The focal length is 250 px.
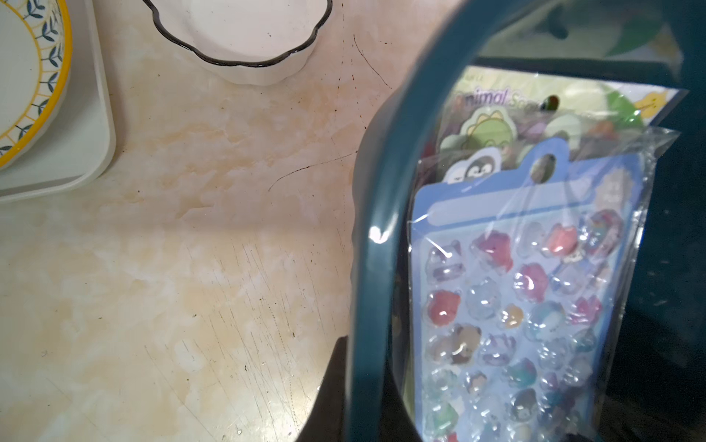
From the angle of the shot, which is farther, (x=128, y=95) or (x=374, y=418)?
(x=128, y=95)

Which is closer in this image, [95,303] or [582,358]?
[582,358]

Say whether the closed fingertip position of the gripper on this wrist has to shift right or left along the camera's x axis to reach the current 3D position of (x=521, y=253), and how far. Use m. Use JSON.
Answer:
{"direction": "right", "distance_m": 0.068}

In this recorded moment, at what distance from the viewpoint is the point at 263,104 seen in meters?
0.22

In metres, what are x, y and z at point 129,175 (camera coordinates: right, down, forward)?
(-0.173, -0.028, 0.189)

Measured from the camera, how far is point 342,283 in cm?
21.1

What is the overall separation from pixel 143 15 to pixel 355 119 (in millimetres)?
194

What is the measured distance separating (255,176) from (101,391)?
0.17 meters

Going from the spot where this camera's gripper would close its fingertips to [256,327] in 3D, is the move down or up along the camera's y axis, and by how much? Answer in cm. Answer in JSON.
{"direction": "down", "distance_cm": 3.3}

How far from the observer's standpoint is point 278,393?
0.625ft

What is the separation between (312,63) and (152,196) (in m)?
0.17

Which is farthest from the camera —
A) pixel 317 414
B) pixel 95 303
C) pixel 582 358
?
pixel 95 303

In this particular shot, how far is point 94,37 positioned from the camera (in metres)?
0.19

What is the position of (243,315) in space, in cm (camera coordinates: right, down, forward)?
(-8.7, 7.4, 19.3)

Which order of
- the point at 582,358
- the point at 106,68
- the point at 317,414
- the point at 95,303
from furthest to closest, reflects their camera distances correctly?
the point at 106,68, the point at 95,303, the point at 582,358, the point at 317,414

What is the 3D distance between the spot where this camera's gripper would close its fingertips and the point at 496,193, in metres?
0.08

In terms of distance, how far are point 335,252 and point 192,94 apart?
173 mm

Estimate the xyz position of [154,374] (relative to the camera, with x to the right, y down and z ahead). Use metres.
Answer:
(-0.144, 0.107, 0.176)

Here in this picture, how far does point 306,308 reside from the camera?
0.20 metres

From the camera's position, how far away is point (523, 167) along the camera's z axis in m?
0.09

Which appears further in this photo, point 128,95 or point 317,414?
point 128,95

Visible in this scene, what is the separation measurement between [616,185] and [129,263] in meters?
0.29

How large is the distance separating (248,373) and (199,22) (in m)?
0.27

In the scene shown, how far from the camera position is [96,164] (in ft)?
0.57

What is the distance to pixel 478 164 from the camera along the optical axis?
0.286 feet

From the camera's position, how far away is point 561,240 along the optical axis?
4.02 inches

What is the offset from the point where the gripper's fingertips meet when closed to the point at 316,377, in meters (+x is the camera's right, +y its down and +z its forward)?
(-0.031, 0.072, 0.102)
